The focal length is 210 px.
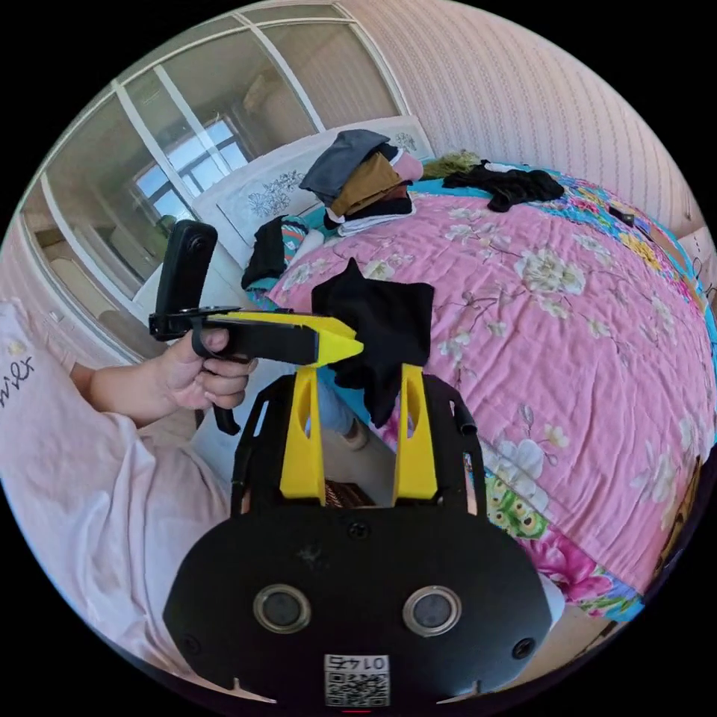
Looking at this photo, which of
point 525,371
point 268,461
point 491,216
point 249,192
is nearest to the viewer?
point 268,461

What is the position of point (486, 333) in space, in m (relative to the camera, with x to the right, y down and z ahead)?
(0.228, -0.056, 0.332)

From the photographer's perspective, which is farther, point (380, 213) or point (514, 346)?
point (380, 213)

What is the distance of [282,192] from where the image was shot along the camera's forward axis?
38.75 inches

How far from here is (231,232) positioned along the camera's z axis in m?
0.96

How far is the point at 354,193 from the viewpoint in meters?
0.56

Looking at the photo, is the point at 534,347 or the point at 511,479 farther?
the point at 534,347

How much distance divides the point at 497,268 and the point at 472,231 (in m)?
0.20

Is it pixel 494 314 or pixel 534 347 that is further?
pixel 494 314

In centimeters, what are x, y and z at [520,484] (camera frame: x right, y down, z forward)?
(22.4, 16.5, 20.9)

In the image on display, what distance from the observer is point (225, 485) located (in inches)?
9.44

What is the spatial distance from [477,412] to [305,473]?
289 mm

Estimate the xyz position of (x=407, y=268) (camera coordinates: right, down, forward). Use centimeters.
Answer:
(12.6, -25.2, 50.6)

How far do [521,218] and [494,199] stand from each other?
195 mm

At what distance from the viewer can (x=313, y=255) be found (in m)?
0.74

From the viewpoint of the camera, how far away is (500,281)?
38.9cm

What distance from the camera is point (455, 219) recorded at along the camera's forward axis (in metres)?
0.58

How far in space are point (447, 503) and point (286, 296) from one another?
73.0 centimetres

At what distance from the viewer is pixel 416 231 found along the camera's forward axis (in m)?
0.60

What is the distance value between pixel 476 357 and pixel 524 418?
0.13 m

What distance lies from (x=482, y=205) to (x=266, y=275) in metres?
0.91

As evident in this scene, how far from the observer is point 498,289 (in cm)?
37.6

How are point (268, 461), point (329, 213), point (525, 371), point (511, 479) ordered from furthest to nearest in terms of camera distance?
point (329, 213), point (525, 371), point (511, 479), point (268, 461)
